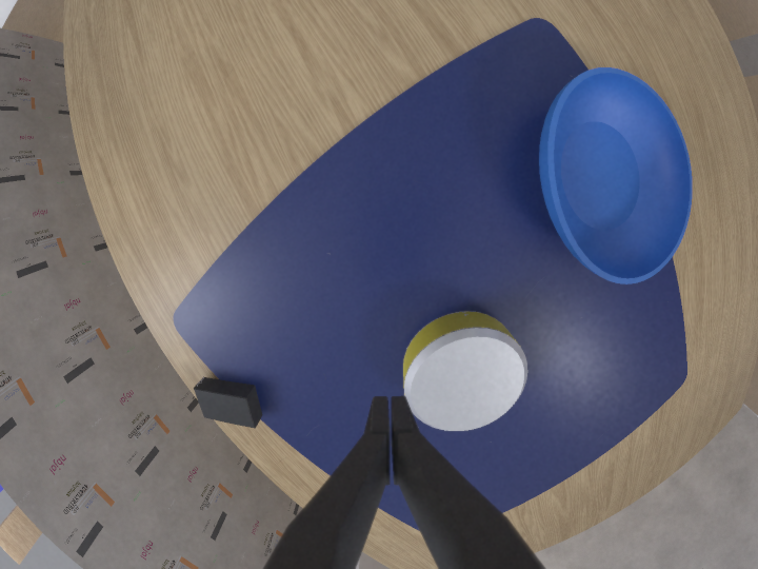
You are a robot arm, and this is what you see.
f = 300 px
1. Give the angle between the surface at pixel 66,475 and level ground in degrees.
approx. 90 deg
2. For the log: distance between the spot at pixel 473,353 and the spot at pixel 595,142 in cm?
approx. 17 centimeters
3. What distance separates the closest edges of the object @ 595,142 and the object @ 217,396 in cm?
approx. 25 centimeters
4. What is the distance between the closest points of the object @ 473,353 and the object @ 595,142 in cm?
approx. 6 centimeters
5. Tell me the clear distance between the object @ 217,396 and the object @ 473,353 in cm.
approx. 13 centimeters
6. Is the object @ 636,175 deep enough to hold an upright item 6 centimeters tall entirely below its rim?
no
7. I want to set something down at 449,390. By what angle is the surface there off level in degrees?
approx. 0 deg
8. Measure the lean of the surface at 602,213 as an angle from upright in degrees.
approx. 90 deg
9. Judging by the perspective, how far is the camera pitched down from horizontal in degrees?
approx. 73 deg
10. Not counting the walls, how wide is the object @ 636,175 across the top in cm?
approx. 13 centimeters
